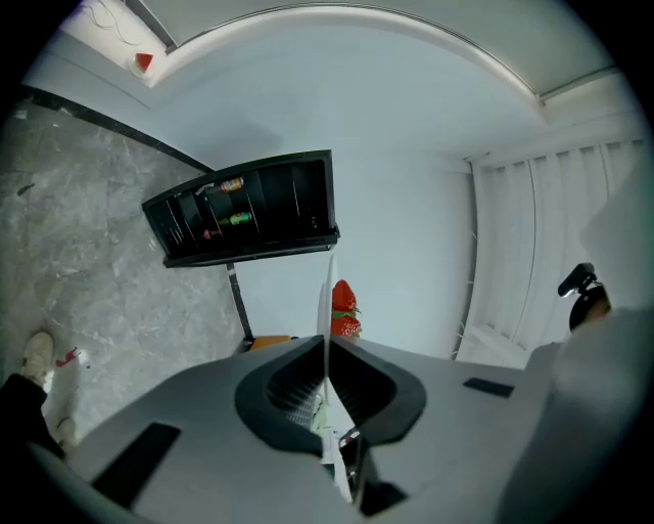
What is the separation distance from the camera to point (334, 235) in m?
0.707

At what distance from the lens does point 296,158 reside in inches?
21.04

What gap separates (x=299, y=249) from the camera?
74.0 centimetres

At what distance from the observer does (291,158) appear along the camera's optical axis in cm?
53.6

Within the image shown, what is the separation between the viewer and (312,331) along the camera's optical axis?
1.429 metres

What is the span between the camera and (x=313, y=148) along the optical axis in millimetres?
1068

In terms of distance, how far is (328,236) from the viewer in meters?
0.705

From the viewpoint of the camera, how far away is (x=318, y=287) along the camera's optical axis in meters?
1.361

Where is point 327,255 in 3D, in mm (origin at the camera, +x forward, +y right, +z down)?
(1312, -2, -44)

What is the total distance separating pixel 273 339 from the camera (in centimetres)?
139.8
